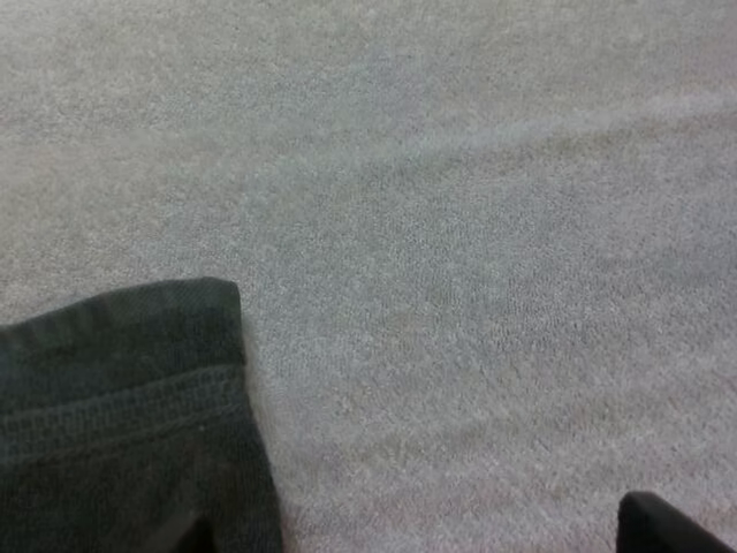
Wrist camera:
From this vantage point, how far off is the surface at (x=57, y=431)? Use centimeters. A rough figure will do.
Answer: approx. 24cm
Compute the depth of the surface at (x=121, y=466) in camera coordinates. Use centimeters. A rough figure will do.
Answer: approx. 24cm
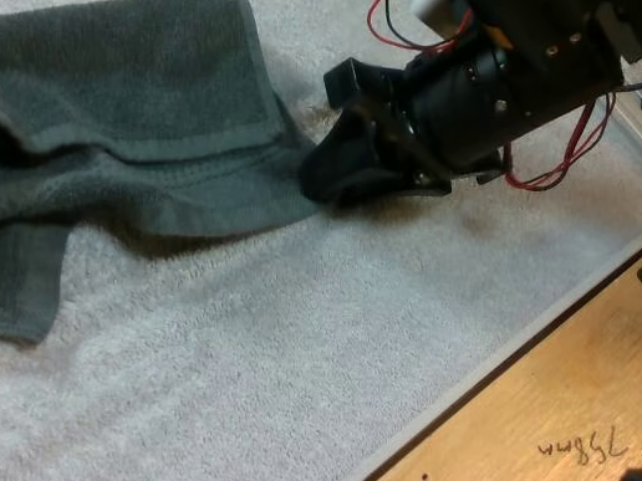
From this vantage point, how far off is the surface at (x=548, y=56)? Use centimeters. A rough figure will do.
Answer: approx. 32cm
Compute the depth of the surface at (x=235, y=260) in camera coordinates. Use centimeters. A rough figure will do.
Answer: approx. 42cm
